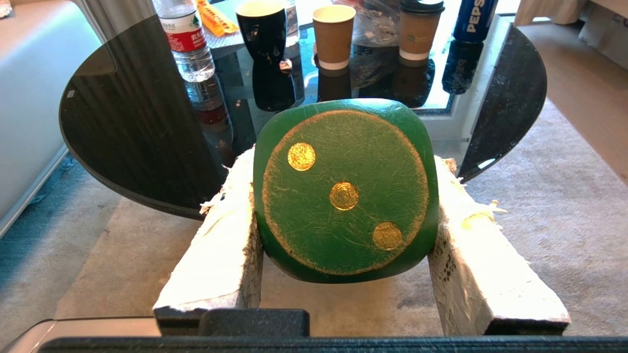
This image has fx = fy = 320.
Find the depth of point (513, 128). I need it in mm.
Approximately 455 mm
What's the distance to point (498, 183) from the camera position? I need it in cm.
Approximately 93.3 cm
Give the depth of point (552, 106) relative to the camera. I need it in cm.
Approximately 116.8 cm
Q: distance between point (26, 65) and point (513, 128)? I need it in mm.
Approximately 1112 mm
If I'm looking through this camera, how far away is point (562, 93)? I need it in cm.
Approximately 121.7 cm
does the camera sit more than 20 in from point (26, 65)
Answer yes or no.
Yes
